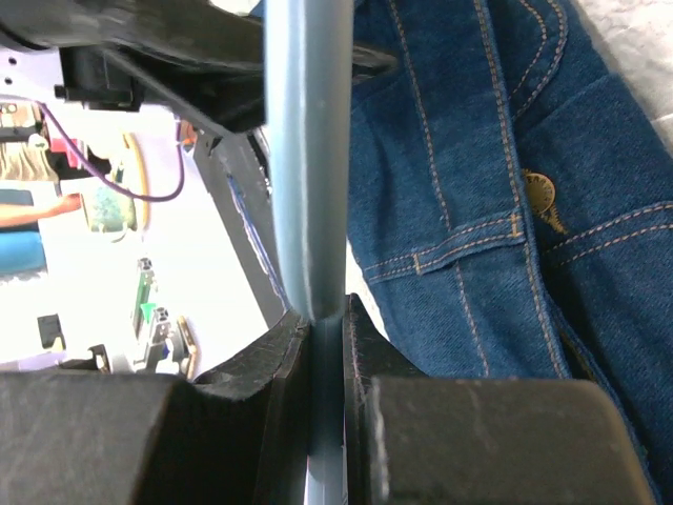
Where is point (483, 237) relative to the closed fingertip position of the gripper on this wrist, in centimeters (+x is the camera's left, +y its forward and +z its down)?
(-6.0, 1.3, -2.4)

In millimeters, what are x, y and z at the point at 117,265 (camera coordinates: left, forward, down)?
(624, 1125, 41)

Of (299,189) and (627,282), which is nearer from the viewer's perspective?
(299,189)

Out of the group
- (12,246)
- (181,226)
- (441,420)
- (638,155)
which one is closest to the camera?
(441,420)

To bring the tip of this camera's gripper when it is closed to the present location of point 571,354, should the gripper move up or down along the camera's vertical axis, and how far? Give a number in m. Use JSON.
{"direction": "down", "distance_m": 0.020}

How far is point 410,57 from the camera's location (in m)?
0.187

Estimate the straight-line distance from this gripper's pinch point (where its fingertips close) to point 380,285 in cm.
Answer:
7.4

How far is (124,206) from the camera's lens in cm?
82.5

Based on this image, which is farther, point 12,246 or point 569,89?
point 12,246

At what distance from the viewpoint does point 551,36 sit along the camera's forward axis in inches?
6.40

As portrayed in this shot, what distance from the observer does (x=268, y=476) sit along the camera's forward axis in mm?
67

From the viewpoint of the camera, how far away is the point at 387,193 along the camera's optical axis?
21.2cm

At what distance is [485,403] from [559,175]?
6.03 inches

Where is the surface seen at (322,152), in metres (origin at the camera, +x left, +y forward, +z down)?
(0.004, 0.082, -0.019)

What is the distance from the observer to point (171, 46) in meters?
0.111

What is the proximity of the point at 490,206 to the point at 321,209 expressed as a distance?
0.312ft

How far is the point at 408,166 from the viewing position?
0.654 feet

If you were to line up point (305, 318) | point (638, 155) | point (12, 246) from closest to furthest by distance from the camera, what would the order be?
point (305, 318) → point (638, 155) → point (12, 246)

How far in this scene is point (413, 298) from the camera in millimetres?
203

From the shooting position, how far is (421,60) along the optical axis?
18.5cm

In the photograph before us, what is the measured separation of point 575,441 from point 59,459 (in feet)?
0.124

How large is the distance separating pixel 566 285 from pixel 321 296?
0.108 metres

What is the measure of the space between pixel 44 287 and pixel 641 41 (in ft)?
9.405

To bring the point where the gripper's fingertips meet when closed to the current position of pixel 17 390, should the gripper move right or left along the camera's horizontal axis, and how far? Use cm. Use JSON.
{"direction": "left", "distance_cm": 2.1}

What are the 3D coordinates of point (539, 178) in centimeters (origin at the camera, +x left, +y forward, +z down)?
(-7.8, 16.4, -2.9)

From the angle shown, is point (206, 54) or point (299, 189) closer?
point (299, 189)

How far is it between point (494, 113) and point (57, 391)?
6.60 inches
